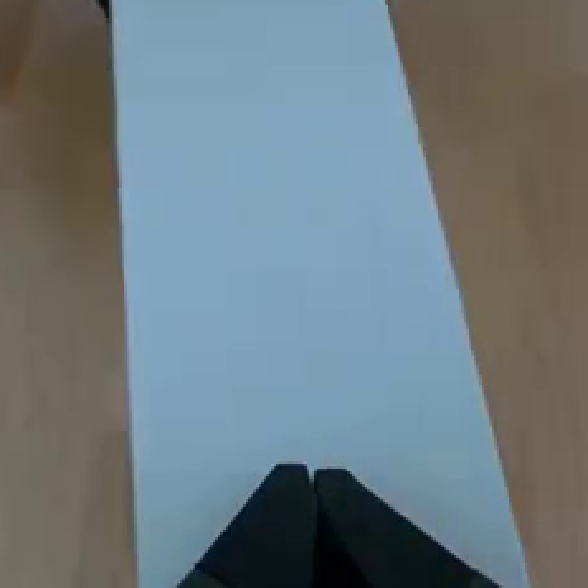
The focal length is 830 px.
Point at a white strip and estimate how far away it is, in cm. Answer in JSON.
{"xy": [302, 356], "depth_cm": 11.2}
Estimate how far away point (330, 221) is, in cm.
12.3
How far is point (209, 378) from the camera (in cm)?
11.2
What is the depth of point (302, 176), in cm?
12.7
